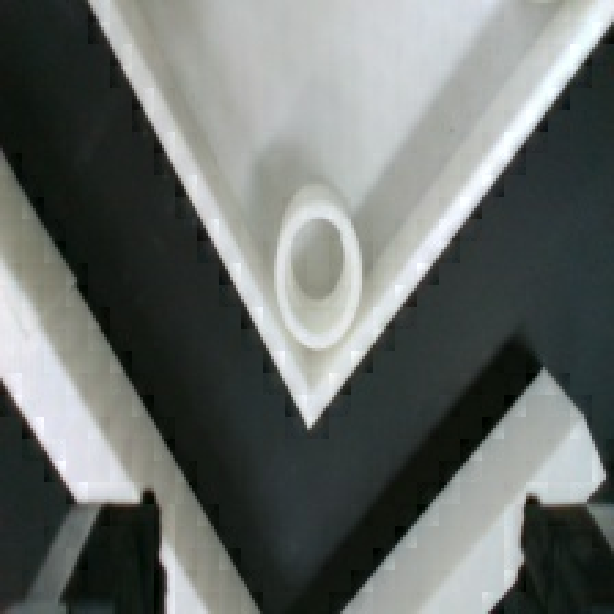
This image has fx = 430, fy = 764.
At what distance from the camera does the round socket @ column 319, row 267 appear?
18.7 centimetres

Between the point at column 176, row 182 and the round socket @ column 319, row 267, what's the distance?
6.3 centimetres

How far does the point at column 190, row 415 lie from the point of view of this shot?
19.7 centimetres

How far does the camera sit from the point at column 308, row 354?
17.4 centimetres

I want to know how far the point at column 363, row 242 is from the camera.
18.6 centimetres

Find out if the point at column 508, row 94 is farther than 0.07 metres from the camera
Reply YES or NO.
YES

